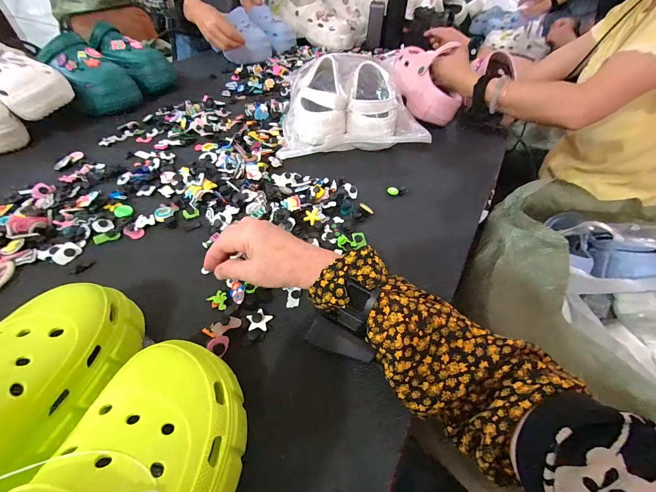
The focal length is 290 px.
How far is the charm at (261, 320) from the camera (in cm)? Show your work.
Endpoints: (245, 317), (273, 317)
True size ≈ 3.1 cm
Apparent size = 273 - 245 = 28 px
Depth = focal length * true size / apparent size = 290 * 3.1 / 28 = 32.1 cm
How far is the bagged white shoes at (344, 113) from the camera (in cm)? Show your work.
Endpoints: (277, 152), (431, 137)
True size ≈ 30.7 cm
Apparent size = sqrt((431 - 277)^2 + (152 - 137)^2) = 155 px
Depth = focal length * true size / apparent size = 290 * 30.7 / 155 = 57.4 cm
